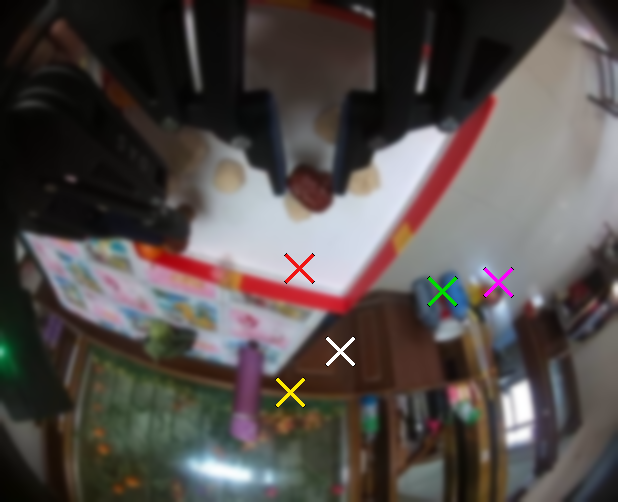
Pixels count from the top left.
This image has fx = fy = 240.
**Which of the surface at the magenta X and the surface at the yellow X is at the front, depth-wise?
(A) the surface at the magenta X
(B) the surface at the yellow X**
B

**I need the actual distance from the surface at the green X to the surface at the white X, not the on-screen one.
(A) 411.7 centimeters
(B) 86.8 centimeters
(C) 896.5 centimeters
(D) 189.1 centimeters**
B

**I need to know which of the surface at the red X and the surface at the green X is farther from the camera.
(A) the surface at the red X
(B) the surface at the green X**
B

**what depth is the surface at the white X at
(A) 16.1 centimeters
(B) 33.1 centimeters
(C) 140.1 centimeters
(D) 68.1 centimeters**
C

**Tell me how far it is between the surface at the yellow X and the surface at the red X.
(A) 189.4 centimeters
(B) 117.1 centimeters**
B

